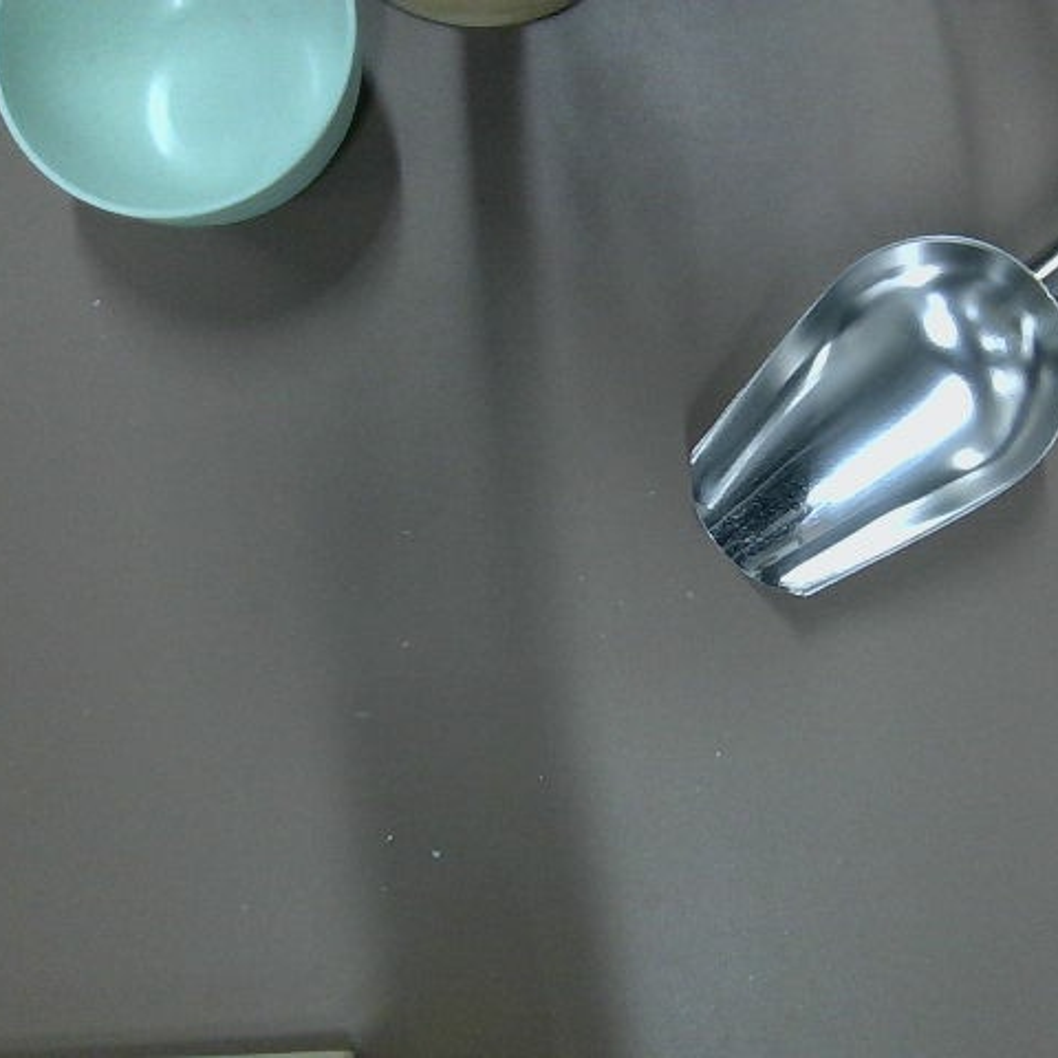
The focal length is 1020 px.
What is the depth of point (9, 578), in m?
0.41
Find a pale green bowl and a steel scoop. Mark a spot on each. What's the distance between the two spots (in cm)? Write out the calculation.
Pale green bowl: pixel (170, 102), depth: about 41.0 cm
Steel scoop: pixel (884, 417), depth: about 38.2 cm
Gap across the image: about 31.0 cm
Depth gap = 41.0 - 38.2 = 2.8 cm
Distance = sqrt(gap across the image^2 + depth gap^2) = sqrt(31.0^2 + 2.8^2) = 31.1 cm
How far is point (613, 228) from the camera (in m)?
0.41
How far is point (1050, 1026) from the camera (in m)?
0.39
